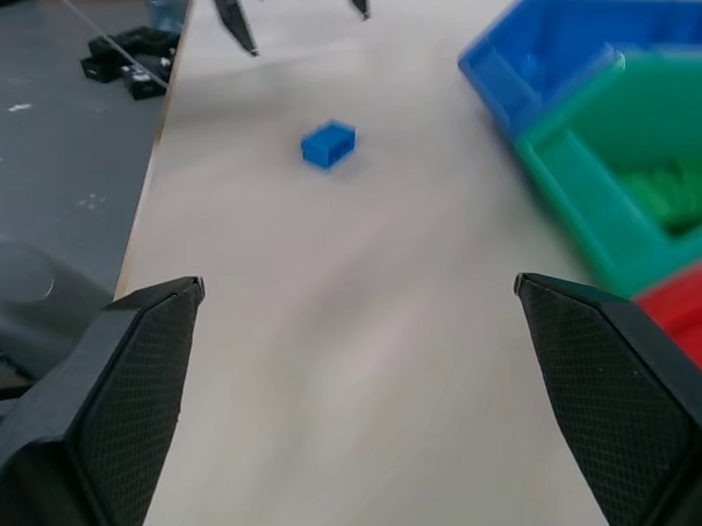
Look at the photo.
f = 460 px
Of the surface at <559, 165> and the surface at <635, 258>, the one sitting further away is the surface at <559, 165>.
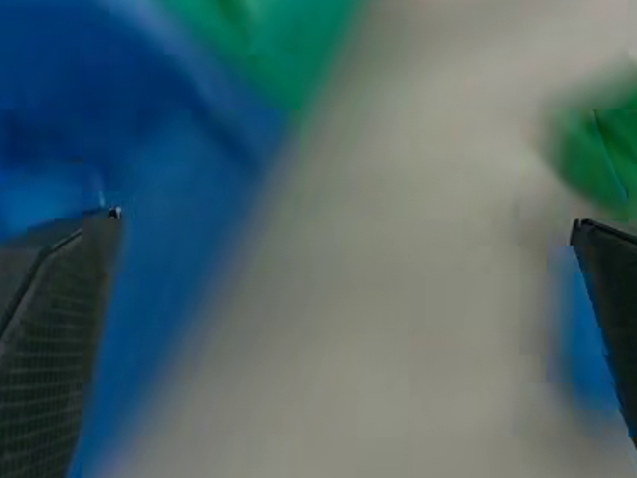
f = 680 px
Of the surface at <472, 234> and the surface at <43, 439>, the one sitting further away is the surface at <472, 234>.
